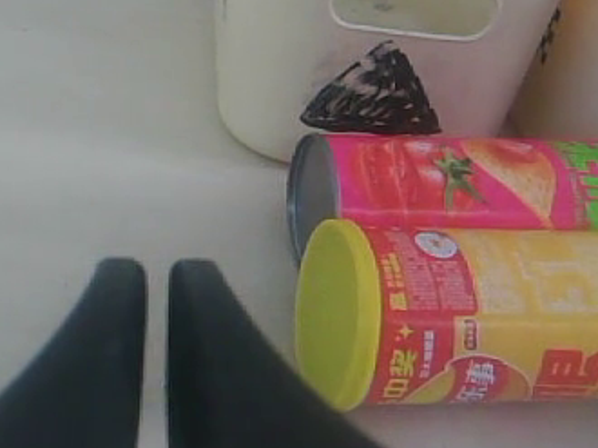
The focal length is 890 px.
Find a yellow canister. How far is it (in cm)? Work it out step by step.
Position in the image: (410, 314)
Opposite edges: (524, 233), (524, 399)
Span in pixels = 399 - 233 = 166 px
Physical span ≈ 6.0 cm
Distance from the camera = focal length × physical span / span in pixels = 890 × 6.0 / 166 = 32.2 cm
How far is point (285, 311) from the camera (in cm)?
38.4
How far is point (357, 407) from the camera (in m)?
0.345
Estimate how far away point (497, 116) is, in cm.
47.6
